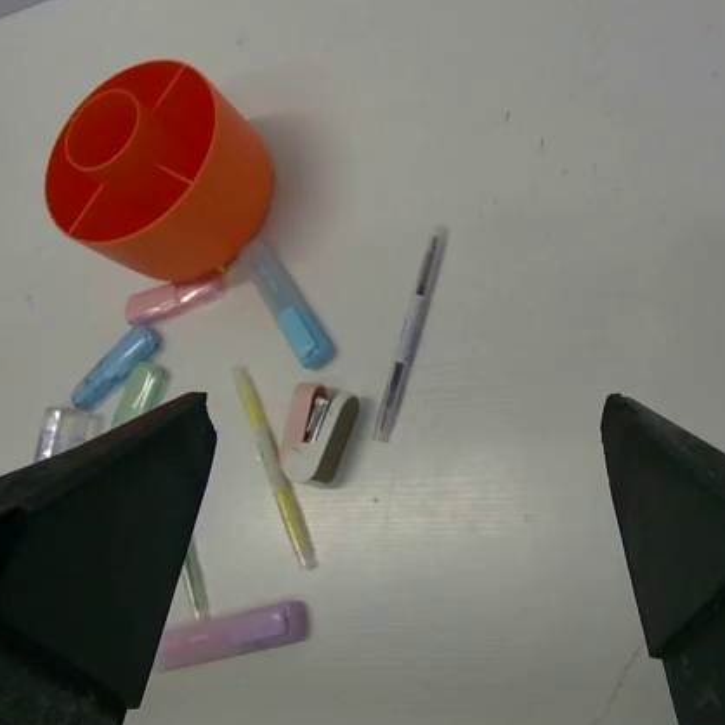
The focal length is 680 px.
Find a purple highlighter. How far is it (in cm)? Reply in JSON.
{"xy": [274, 625], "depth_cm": 41.7}
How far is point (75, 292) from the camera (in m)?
0.58
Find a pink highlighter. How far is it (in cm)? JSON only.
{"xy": [163, 302], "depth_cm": 52.6}
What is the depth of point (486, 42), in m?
0.52
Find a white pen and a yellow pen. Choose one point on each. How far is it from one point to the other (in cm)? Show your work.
White pen: pixel (429, 267), depth ~ 47.0 cm
Yellow pen: pixel (264, 437), depth ~ 47.0 cm
Offset in the image plane ~ 16.3 cm
Depth offset = 47.0 - 47.0 = 0.0 cm
Total distance = sqrt(offset in the image plane**2 + depth offset**2) = sqrt(16.3**2 + 0.0**2) = 16.3 cm
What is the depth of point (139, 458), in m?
0.11
